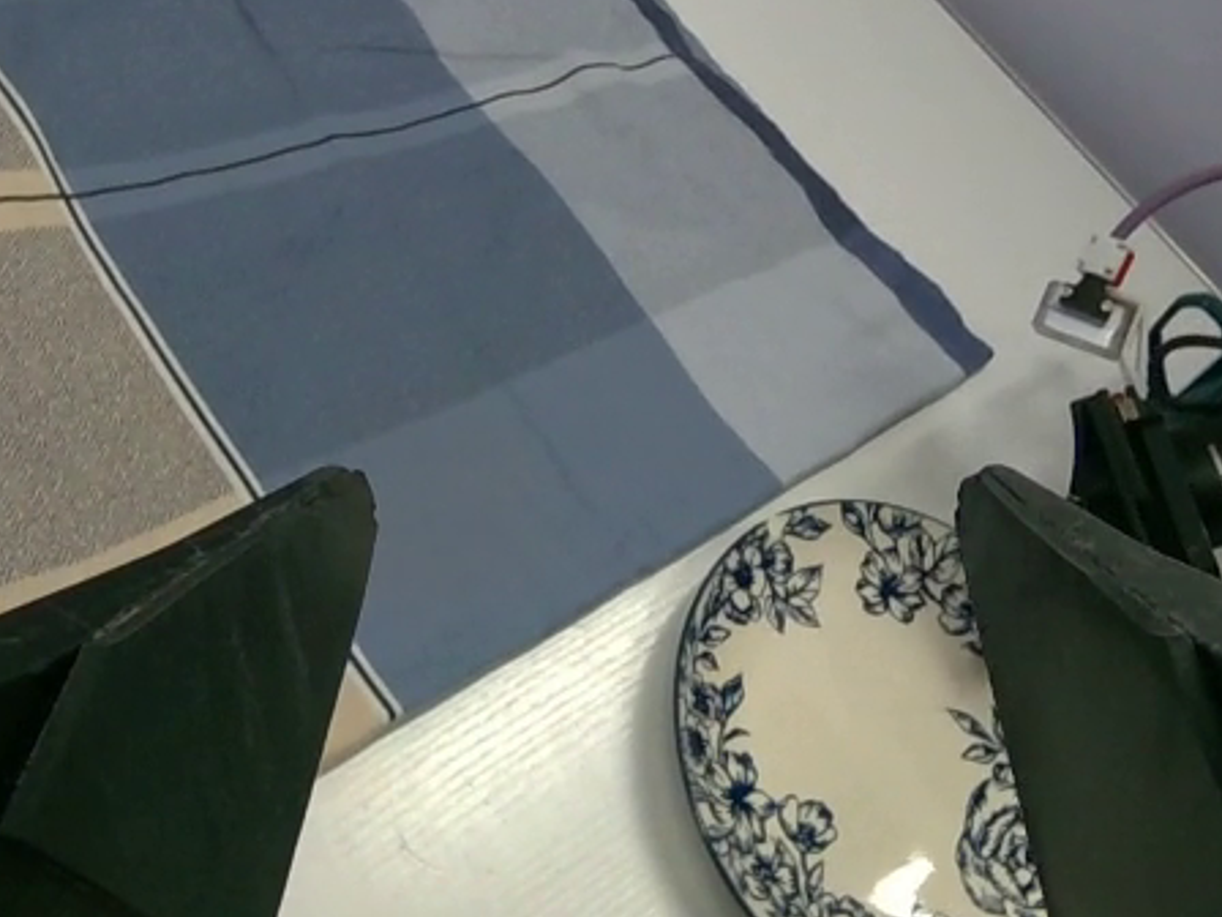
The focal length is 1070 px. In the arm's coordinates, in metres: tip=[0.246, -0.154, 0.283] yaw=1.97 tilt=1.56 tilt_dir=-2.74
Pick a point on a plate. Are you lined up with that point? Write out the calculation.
Plate: at (846, 773)
Where the gripper would land if lowered vertically: (374, 891)
Offset right in the picture ~ 0.181 m
Offset up in the picture ~ 0.059 m
Picture right, in the arm's axes = (cos(yaw), sin(yaw)) = (cos(1.97), sin(1.97)) = (-0.389, 0.921)
Picture up, in the arm's axes = (-sin(yaw), cos(yaw)) = (-0.921, -0.389)
Move = offset right * picture right + offset up * picture up = 0.181 * (-0.389, 0.921) + 0.059 * (-0.921, -0.389) = (-0.125, 0.144) m
Goal = tip + move = (0.246, -0.154) + (-0.125, 0.144) = (0.121, -0.010) m
Distance to move = sqrt((-0.125)**2 + 0.144**2) = 0.191 m
Lined up (within 0.02 m)? 0.191 >= 0.02, so no
